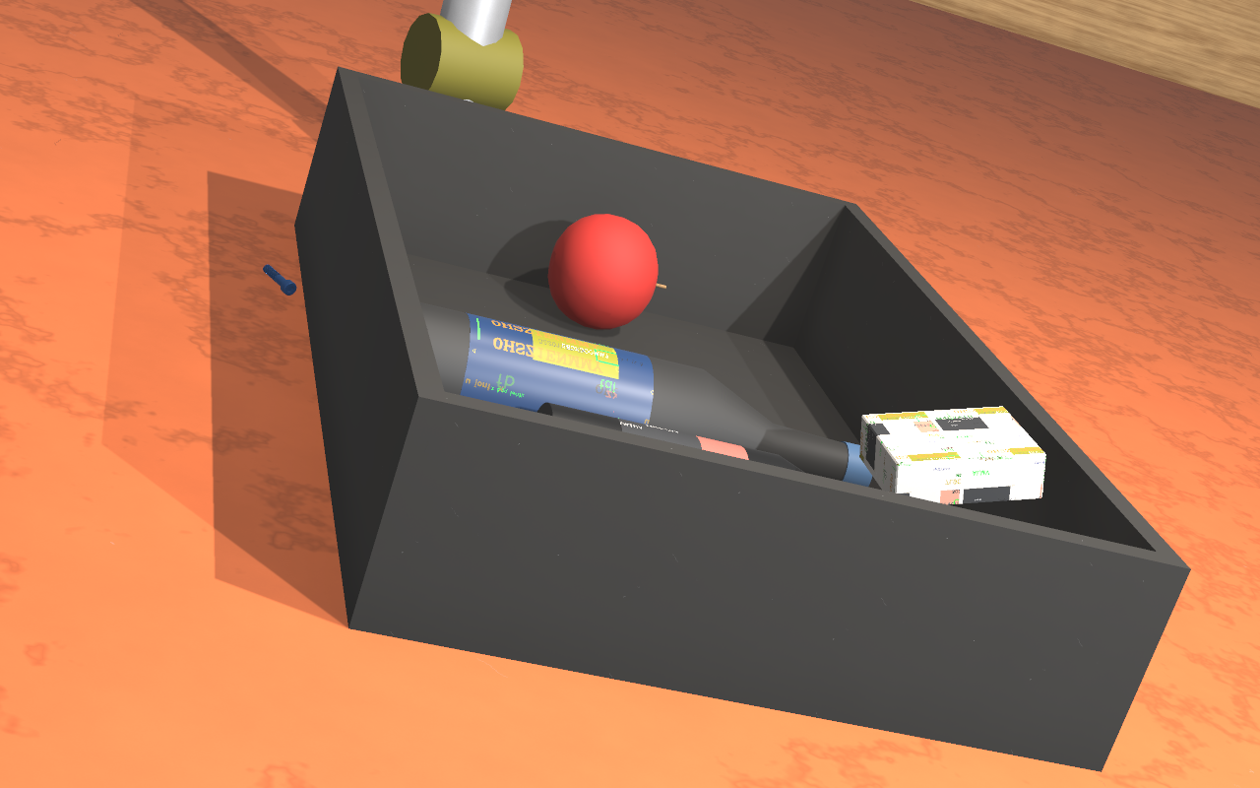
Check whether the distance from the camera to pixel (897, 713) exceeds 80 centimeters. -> Yes.
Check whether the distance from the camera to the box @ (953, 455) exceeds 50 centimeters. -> Yes.
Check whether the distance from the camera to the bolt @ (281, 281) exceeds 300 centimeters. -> No.
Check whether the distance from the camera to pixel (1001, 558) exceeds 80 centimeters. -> Yes.
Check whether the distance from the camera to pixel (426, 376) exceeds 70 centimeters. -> Yes.
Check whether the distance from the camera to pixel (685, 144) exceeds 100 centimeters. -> Yes.
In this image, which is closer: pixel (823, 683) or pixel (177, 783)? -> The closer one is pixel (177, 783).
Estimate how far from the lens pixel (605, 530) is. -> Approximately 100.5 centimeters.
